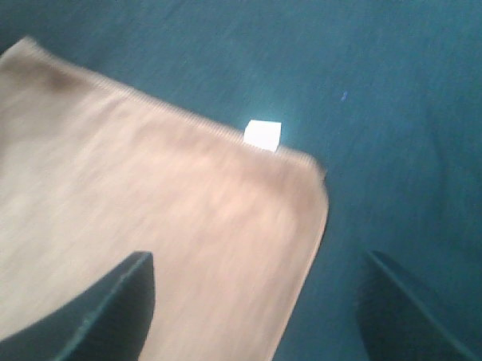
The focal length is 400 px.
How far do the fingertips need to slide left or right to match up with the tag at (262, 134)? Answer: From here, 10 millimeters right.
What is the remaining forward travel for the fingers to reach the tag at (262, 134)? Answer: Close to 211 millimeters.
